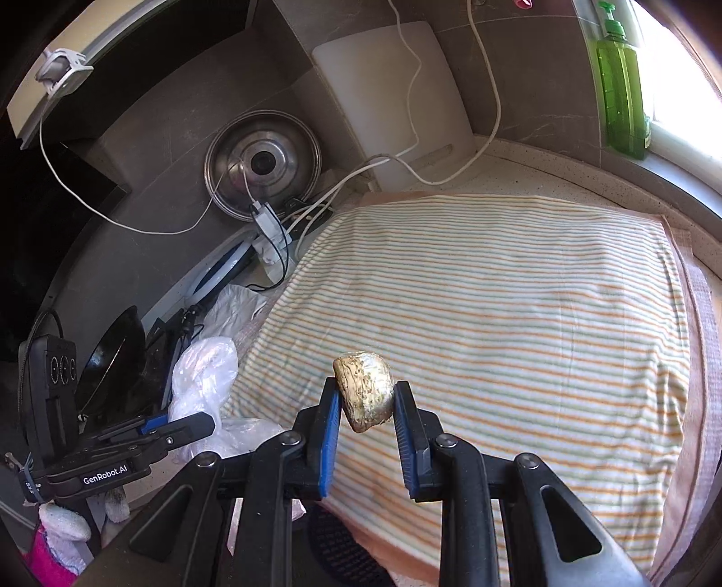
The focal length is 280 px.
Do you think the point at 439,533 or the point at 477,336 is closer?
the point at 439,533

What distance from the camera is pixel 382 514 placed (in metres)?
0.185

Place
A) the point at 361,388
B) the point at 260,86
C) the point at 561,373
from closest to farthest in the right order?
the point at 361,388 < the point at 561,373 < the point at 260,86

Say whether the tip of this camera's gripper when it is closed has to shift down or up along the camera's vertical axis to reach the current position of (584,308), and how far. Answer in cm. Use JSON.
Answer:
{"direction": "up", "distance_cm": 4.1}

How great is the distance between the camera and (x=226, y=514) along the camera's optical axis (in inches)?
2.13

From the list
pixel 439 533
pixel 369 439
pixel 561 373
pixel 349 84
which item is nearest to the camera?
pixel 439 533

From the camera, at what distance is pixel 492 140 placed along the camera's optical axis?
1.527 feet

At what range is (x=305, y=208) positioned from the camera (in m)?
0.585

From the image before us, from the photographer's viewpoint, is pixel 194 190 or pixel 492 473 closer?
pixel 492 473

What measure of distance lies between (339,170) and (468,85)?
381 millimetres

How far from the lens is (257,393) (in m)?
0.326

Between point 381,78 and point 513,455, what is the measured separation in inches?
23.04

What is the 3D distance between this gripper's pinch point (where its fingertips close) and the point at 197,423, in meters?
0.120

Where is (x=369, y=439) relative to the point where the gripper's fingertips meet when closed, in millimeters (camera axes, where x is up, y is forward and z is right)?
(-77, 102, 4)

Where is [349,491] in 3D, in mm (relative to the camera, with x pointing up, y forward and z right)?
(-161, 213, -12)

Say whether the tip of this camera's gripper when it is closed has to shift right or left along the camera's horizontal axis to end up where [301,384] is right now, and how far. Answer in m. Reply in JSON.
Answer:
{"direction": "left", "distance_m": 0.072}

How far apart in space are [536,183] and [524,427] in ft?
1.404

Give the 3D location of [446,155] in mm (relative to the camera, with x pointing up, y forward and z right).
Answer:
(343, 517, 182)

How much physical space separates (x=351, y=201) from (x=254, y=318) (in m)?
0.307

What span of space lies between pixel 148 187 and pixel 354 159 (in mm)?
525

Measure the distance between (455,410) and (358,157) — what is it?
48.3 centimetres

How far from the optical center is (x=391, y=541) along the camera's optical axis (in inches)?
6.48

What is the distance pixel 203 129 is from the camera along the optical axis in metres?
0.483

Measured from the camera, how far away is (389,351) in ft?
0.930

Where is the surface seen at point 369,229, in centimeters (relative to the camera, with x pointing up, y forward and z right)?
(13.2, 42.9, 1.0)

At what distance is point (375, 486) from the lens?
0.663 feet

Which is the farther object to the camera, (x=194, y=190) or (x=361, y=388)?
(x=194, y=190)
